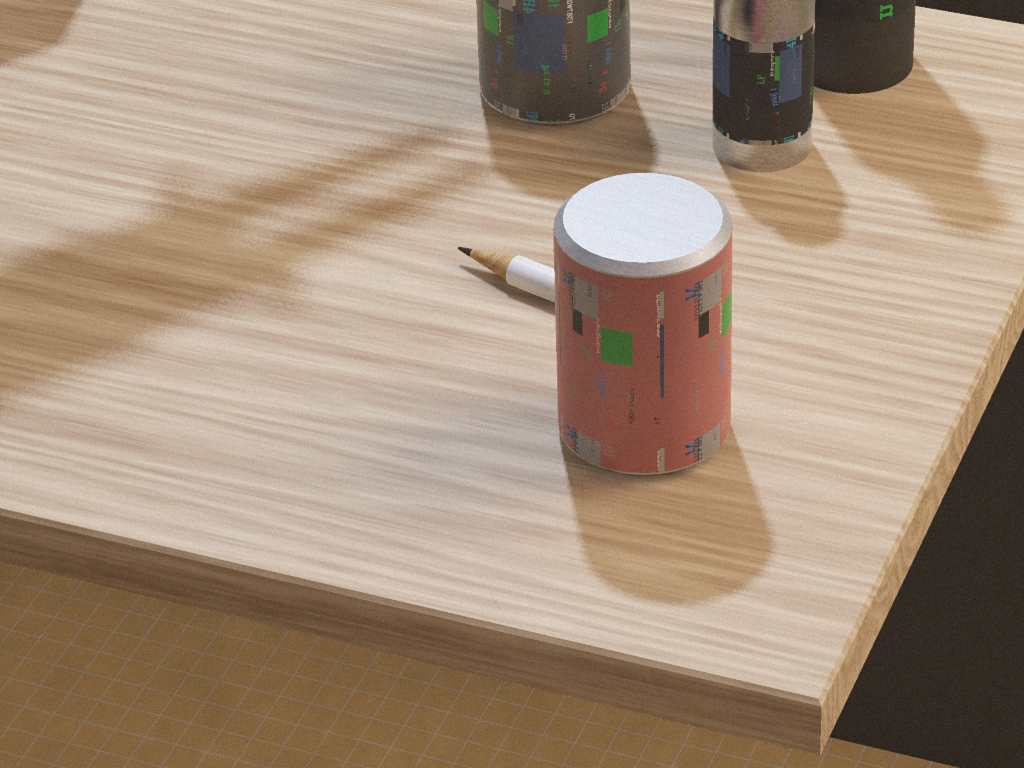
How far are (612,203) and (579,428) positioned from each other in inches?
3.86

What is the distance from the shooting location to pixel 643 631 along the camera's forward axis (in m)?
1.493

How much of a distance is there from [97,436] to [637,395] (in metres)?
0.240

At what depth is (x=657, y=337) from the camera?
1526 mm

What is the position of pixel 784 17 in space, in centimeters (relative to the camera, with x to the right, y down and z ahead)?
(12.5, -16.8, 171.0)

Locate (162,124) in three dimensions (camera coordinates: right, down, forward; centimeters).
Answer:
(-17.0, -12.6, 180.7)

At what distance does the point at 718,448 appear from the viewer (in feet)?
5.187

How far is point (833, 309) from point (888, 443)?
101mm

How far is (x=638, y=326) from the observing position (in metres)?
1.522

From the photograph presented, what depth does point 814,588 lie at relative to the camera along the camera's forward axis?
1.511 meters

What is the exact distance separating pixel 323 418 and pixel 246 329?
7.7 cm

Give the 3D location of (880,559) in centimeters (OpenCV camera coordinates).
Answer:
(15.1, 7.2, 152.5)

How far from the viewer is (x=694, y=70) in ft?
6.016

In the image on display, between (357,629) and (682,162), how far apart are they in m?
0.347

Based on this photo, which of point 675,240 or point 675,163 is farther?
point 675,163

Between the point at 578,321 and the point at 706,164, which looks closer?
the point at 578,321

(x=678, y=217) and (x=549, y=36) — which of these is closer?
(x=678, y=217)

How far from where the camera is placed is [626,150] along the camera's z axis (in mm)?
1777

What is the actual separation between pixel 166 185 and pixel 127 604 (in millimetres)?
1068

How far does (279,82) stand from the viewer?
183.5cm

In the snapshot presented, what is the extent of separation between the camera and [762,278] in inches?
66.48
